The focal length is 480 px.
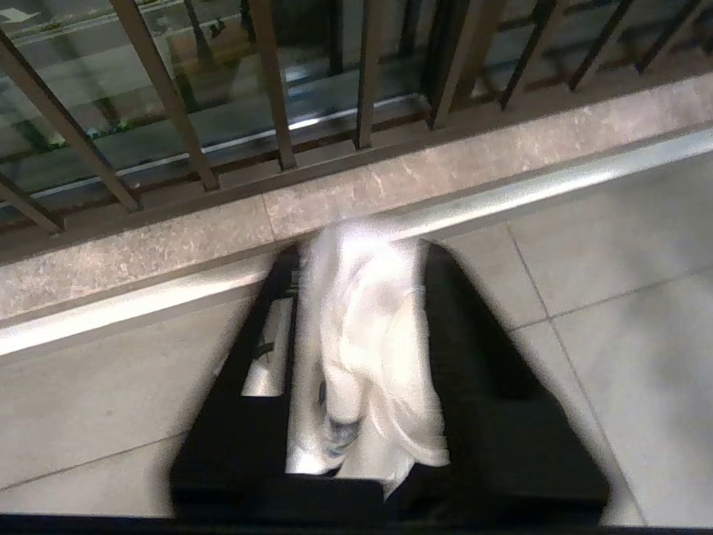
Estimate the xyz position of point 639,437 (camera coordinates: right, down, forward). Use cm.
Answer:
(54.3, 32.7, 96.8)

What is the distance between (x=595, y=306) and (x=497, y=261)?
21.6 cm

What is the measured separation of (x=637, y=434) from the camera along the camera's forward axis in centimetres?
96.9

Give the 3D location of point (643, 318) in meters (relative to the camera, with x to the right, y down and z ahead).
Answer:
(0.581, 0.104, 1.028)

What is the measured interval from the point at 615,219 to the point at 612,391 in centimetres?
35.9

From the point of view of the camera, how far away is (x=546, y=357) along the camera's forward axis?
0.996m

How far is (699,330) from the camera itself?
1.032m

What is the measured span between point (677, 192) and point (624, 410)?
489 mm

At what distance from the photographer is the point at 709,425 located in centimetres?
98.6

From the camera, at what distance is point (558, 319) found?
3.316 ft

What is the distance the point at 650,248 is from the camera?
106.6 centimetres

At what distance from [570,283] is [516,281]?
0.111m

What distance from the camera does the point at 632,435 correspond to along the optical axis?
96.8 cm

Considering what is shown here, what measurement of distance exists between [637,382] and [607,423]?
107mm

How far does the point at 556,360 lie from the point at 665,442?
249mm

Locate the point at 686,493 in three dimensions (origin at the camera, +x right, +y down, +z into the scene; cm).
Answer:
(61.7, 42.6, 94.9)

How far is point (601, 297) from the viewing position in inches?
40.58

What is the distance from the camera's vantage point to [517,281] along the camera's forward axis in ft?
3.360
